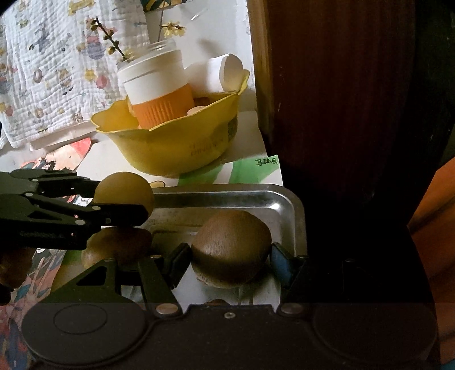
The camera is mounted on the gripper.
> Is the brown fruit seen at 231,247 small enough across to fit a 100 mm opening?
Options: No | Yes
Yes
